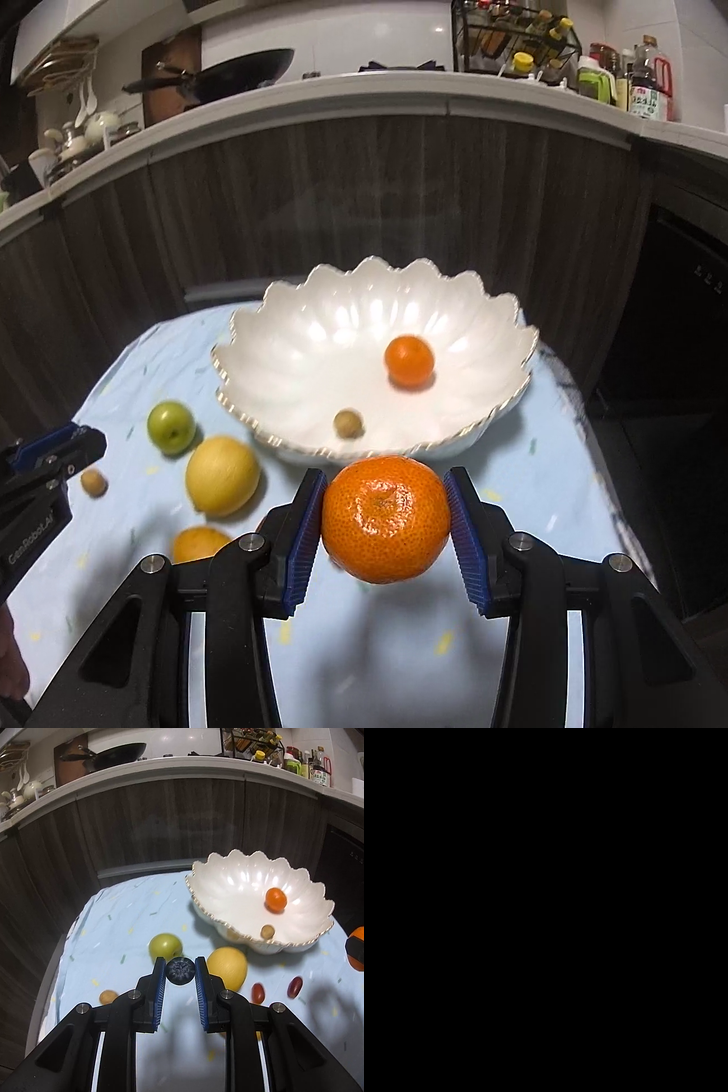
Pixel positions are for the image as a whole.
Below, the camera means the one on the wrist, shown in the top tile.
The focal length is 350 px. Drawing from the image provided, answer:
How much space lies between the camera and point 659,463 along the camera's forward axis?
1.482 ft

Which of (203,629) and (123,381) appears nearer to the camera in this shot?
(203,629)

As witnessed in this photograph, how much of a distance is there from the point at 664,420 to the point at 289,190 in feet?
2.671

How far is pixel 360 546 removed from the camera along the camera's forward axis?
0.091 metres

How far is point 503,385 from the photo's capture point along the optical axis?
10.47 inches

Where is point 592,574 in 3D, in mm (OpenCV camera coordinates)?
(53, 49, 56)

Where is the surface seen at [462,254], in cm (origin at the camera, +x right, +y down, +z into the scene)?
(18.5, -21.1, 61.7)

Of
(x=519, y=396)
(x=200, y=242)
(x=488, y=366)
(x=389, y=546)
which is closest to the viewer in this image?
(x=389, y=546)

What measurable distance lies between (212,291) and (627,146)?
3.006 ft

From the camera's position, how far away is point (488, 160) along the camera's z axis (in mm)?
496

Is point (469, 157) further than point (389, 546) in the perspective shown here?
Yes

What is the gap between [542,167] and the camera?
48.2 centimetres

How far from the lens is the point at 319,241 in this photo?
0.633m

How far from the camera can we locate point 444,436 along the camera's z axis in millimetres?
263

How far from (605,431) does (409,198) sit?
2.223 feet

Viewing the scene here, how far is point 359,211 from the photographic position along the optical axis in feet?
1.934

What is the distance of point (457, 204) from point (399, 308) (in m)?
0.298
